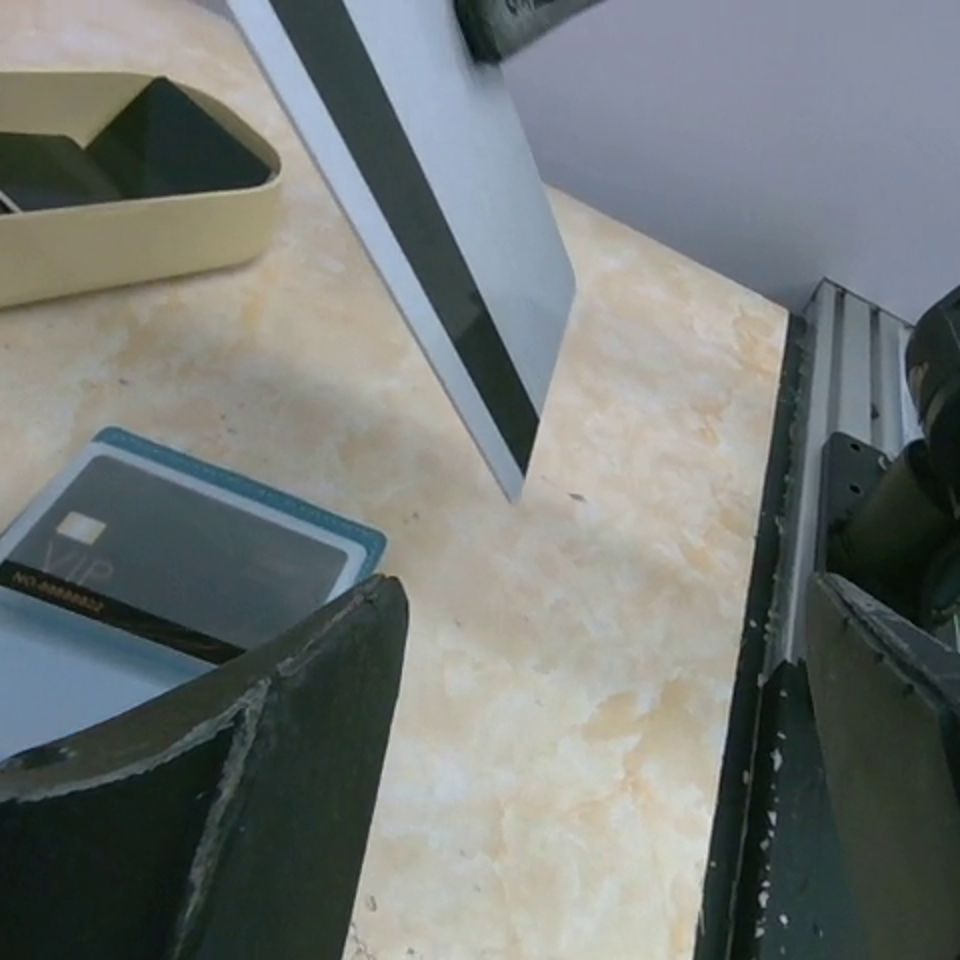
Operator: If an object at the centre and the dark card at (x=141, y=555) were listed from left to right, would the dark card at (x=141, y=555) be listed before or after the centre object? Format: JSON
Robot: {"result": "before"}
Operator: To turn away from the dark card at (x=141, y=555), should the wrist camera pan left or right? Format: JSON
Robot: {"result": "right"}
